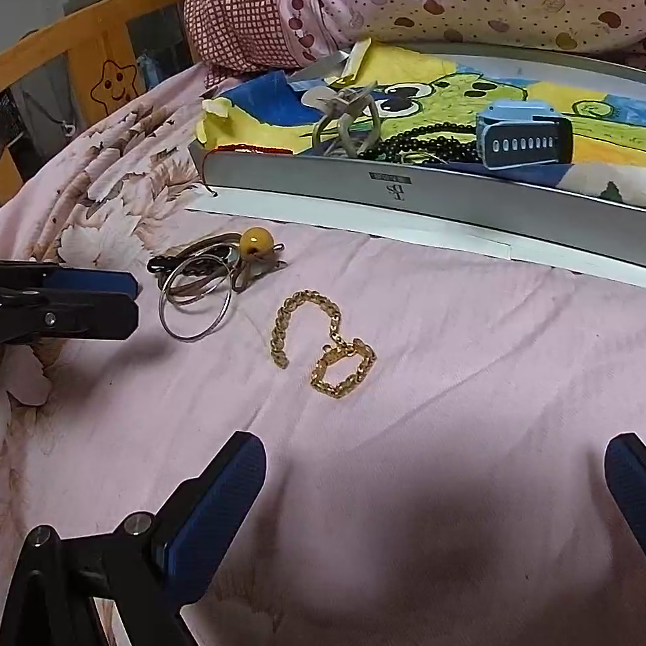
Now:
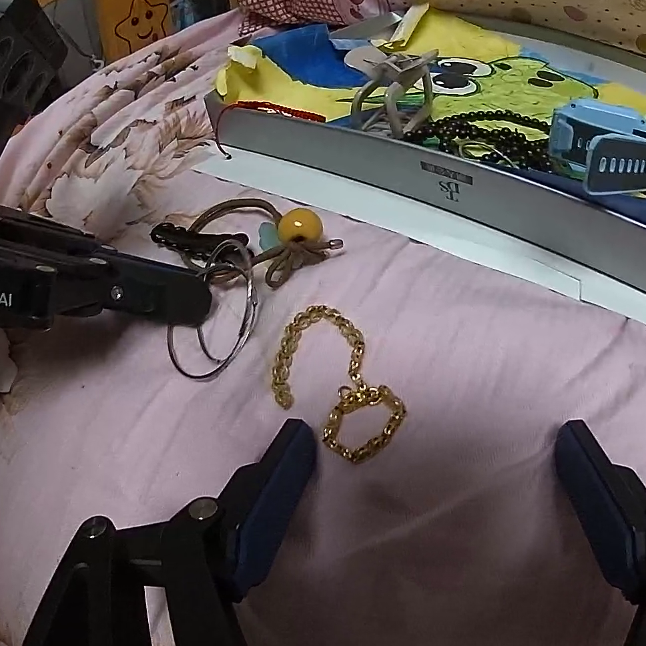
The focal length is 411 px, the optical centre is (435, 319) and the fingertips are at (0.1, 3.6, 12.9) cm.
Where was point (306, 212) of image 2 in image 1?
[260, 229]
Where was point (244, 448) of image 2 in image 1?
[251, 401]
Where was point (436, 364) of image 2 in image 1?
[395, 319]
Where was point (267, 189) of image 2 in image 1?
[251, 215]
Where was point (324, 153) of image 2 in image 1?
[292, 179]
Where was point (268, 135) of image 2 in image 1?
[242, 170]
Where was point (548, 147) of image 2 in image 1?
[476, 146]
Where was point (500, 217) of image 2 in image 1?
[438, 207]
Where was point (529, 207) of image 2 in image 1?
[459, 194]
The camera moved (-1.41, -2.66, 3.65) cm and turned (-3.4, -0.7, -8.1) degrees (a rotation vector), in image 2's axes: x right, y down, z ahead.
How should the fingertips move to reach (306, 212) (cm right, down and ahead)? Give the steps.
Same point in image 1: (260, 229)
Lens distortion: too large to triangulate
Depth ≈ 15.5 cm
Right of the camera ≈ -5.2 cm
Down from the camera ≈ -4.3 cm
Offset = (right, down, depth) − fingertips = (-5.2, -4.3, 15.5) − (0.1, 3.6, 12.9) = (-5.3, -7.9, 2.6) cm
Would the fingertips close on that exact spot? no
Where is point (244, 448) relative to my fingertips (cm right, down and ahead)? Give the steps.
Same point in image 1: (251, 401)
Lens distortion: too large to triangulate
Depth ≈ 11.2 cm
Right of the camera ≈ -5.9 cm
Down from the camera ≈ 4.0 cm
Offset = (right, down, depth) − fingertips = (-5.9, 4.0, 11.2) − (0.1, 3.6, 12.9) = (-6.0, 0.4, -1.7) cm
Would the fingertips close on that exact spot? no
